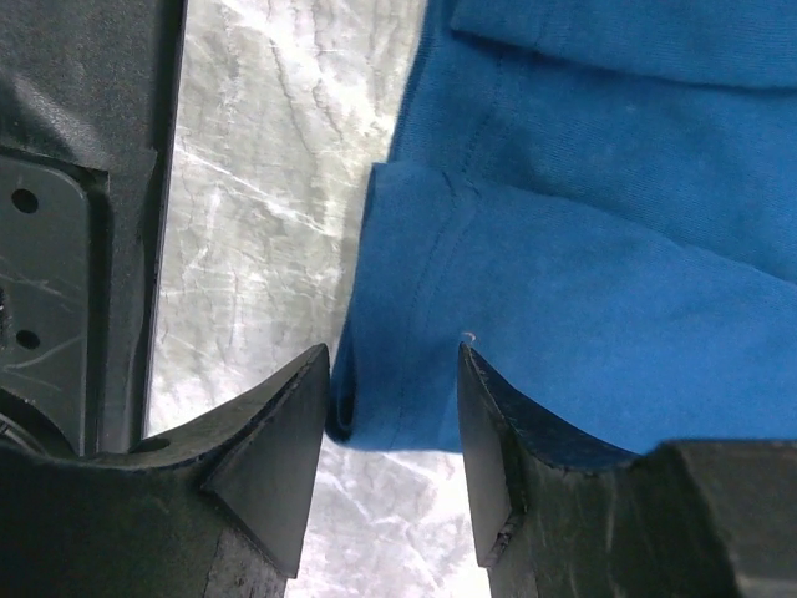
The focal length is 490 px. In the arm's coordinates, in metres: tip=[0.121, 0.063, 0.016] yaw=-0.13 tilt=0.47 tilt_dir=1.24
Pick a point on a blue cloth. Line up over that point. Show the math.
Blue cloth: at (582, 208)
Spot straight below the gripper: (391, 357)
Gap right in the picture ~ 0.055 m
Gap up in the picture ~ 0.044 m
Picture right, in the arm's axes = (cos(yaw), sin(yaw)) = (cos(-0.13), sin(-0.13)) = (0.992, -0.130)
Picture up, in the arm's axes = (-sin(yaw), cos(yaw)) = (0.130, 0.992)
Move = gap right * picture right + gap up * picture up = 0.055 * (0.992, -0.130) + 0.044 * (0.130, 0.992) = (0.060, 0.036) m
Goal = tip + move = (0.121, 0.063) + (0.060, 0.036) = (0.181, 0.099) m
Length of the move = sqrt(0.060**2 + 0.036**2) = 0.070 m
Lined up already (within 0.02 m)? 0.070 >= 0.02, so no
